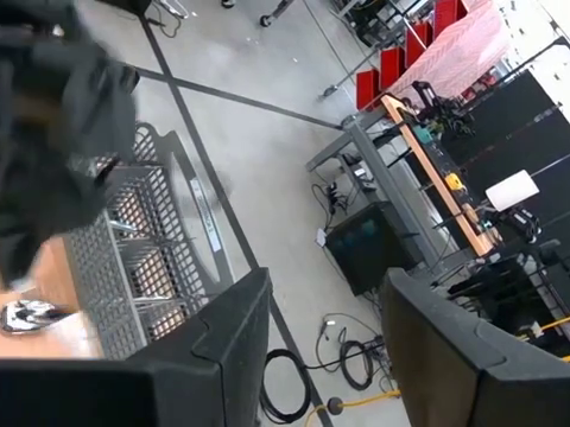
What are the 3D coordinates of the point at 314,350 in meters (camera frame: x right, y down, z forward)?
(0.152, 0.715, 1.987)

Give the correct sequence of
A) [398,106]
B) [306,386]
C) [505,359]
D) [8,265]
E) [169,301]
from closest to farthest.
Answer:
[505,359], [8,265], [169,301], [306,386], [398,106]

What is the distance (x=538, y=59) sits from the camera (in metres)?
2.777

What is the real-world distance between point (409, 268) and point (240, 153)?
128.4 centimetres

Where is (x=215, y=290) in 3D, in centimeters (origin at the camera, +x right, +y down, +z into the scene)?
(-8.4, 9.3, 46.7)

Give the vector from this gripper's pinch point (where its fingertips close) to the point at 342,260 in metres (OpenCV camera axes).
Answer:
(0.373, 0.294, 2.445)

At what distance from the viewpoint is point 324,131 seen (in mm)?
3695

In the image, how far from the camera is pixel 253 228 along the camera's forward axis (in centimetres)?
217.4

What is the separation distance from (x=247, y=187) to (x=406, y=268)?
108.8cm

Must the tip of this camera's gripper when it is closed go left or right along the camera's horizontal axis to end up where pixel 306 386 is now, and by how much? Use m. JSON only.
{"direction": "right", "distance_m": 0.091}

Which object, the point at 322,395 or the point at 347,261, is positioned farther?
the point at 347,261

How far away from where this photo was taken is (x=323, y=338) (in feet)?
6.842

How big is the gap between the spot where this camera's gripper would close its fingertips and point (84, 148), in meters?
0.245

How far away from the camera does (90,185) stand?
11.95 inches

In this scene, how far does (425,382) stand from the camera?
0.077m

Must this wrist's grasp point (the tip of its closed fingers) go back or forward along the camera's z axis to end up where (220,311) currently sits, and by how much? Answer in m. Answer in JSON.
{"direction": "back", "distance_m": 0.035}

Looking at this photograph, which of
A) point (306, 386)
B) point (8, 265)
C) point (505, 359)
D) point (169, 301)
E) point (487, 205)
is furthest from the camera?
point (487, 205)

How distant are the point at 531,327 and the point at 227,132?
2282 mm

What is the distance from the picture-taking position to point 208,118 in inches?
96.86

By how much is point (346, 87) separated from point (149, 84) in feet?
9.769

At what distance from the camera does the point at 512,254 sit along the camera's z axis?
251.6 cm

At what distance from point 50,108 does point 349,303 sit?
7.725 ft

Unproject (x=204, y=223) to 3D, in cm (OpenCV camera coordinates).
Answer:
(-9.9, 1.3, 47.7)

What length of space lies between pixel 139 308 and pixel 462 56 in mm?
4137

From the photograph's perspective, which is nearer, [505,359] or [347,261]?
[505,359]

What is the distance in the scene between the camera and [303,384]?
1.765m
